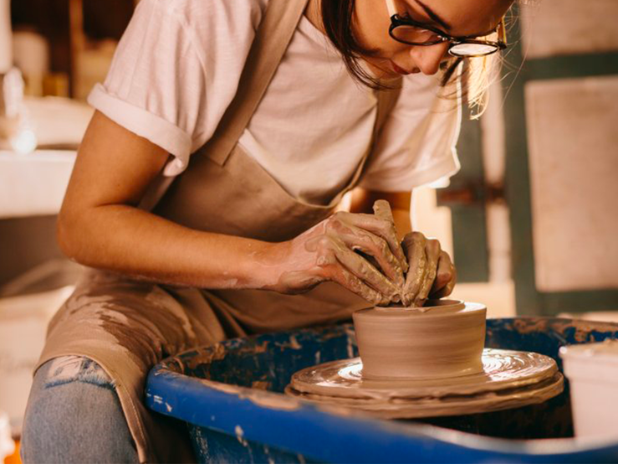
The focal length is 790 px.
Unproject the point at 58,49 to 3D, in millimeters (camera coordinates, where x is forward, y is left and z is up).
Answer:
(3677, 1157, 842)

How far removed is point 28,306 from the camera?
2.88 meters

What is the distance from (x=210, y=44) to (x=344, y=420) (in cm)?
68

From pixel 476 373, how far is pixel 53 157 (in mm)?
2405

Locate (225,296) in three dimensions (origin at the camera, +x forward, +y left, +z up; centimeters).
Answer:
(140, 15, -11)

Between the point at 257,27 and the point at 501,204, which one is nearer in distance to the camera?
the point at 257,27

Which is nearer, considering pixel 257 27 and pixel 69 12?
pixel 257 27

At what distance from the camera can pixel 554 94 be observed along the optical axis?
2.74m

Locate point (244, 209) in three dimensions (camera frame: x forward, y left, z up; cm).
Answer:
(133, 11, 4)

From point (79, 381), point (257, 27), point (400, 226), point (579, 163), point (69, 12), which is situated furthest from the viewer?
point (69, 12)

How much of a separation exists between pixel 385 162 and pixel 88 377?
80 centimetres

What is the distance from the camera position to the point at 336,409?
2.33 ft

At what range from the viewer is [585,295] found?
2752 millimetres

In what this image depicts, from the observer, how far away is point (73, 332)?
1.09 meters

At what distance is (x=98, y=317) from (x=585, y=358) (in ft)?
2.29

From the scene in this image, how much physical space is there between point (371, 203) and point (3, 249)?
1745 mm

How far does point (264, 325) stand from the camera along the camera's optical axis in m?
1.44

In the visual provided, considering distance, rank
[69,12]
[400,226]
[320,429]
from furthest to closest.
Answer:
[69,12]
[400,226]
[320,429]

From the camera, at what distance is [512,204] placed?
2791 millimetres

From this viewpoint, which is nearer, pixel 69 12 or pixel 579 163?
pixel 579 163

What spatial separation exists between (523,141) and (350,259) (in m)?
1.91

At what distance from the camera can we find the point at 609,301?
2.73 meters

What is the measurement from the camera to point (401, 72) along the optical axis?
1226 millimetres
